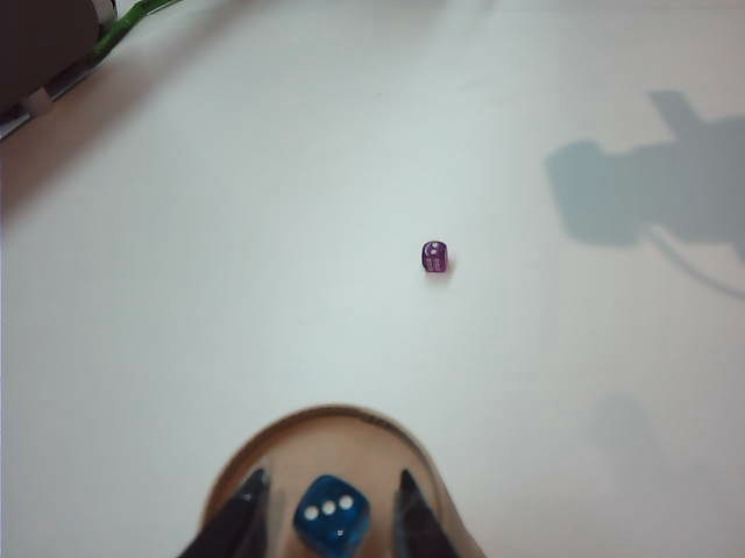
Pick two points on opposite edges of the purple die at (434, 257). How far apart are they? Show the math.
True size ≈ 1.5 cm
Edges: (434, 241), (434, 271)
Size in the image = 271 - 241 = 30 px
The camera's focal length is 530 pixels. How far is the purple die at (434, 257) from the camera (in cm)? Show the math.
Depth = focal length · true size / size in the image = 530 · 1.5 / 30 = 26.5 cm
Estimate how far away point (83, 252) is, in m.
0.332
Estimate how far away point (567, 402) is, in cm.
21.3
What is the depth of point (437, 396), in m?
0.225
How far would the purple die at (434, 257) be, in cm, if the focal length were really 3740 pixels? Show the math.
Depth = focal length · true size / size in the image = 3740 · 1.5 / 30 = 187.0 cm
